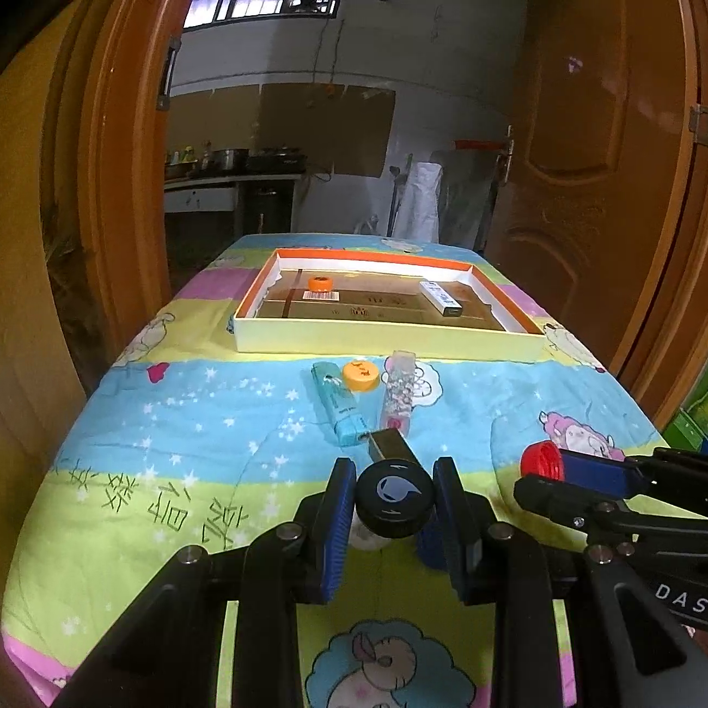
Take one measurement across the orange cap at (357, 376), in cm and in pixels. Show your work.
True size ≈ 2.8 cm
Endpoints: (342, 376), (378, 376)
Apparent size = 378 - 342 = 36 px
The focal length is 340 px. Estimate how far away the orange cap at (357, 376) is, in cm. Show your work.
Depth = focal length × true size / apparent size = 340 × 2.8 / 36 = 26.4 cm
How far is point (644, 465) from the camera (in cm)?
13.4
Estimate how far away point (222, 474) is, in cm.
17.3
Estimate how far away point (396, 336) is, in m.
0.289
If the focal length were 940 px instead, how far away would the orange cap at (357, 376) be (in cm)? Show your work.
Depth = focal length × true size / apparent size = 940 × 2.8 / 36 = 73.1 cm
